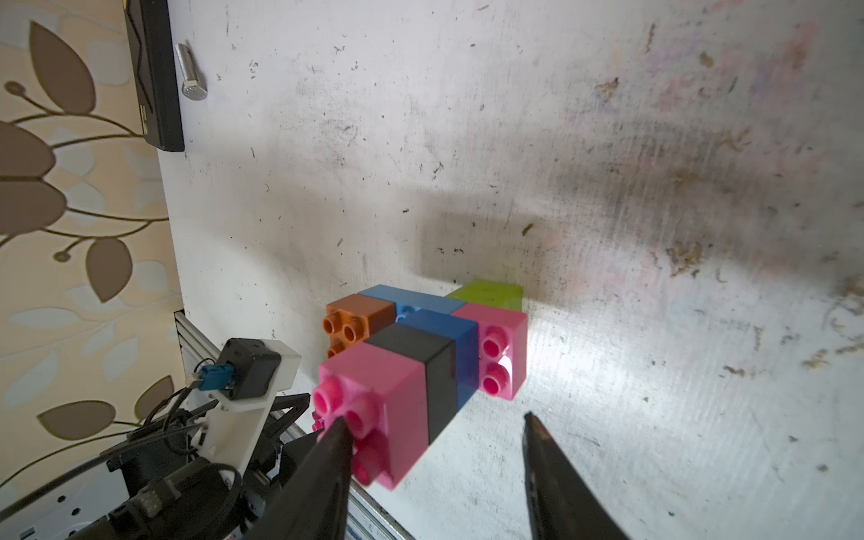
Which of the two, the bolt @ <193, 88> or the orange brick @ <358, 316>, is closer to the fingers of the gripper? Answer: orange brick
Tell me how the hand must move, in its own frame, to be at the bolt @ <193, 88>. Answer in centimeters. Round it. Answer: left by 29, up by 10, forward by 33
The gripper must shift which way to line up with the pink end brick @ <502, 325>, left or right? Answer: right
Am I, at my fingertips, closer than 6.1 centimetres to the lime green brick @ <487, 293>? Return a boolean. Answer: false
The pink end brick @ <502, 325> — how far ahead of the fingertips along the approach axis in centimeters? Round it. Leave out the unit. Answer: 5
